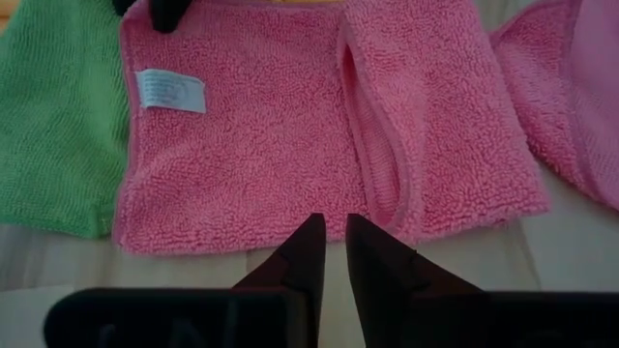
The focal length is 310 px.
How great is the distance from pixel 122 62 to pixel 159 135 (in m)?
0.047

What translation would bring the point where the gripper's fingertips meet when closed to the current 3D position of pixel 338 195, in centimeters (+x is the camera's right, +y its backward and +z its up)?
(0.4, -5.5, 0.9)

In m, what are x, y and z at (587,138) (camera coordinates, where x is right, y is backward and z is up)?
(0.143, -0.161, 0.020)

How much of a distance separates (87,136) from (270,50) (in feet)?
0.382

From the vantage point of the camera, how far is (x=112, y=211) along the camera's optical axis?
0.169m

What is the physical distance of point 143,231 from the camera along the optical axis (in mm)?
153

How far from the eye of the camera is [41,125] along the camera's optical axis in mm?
172

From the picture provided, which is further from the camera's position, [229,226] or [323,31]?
[323,31]

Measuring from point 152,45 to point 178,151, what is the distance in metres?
0.062

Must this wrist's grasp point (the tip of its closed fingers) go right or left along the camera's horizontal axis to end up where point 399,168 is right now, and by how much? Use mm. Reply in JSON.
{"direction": "right", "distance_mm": 30}

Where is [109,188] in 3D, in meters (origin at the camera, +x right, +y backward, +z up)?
(-0.111, -0.171, -0.006)

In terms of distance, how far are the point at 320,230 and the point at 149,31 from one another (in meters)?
0.158

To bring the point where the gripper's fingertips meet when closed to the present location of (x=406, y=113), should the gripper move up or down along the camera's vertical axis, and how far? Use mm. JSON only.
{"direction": "up", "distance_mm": 50}

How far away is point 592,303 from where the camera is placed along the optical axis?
0.035 m

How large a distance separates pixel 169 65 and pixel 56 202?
0.095 meters

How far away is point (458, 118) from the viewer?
0.483 ft

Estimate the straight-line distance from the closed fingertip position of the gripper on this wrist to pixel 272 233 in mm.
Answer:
58

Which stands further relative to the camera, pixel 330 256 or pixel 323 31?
pixel 323 31

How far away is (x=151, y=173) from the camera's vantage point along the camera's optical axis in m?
0.156

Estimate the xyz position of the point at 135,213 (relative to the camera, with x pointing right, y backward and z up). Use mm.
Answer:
(-86, -152, -18)

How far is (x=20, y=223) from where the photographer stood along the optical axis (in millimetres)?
164

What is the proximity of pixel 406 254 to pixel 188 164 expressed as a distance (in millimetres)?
128

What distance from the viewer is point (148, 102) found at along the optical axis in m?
0.163

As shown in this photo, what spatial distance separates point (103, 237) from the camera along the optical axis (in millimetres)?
168
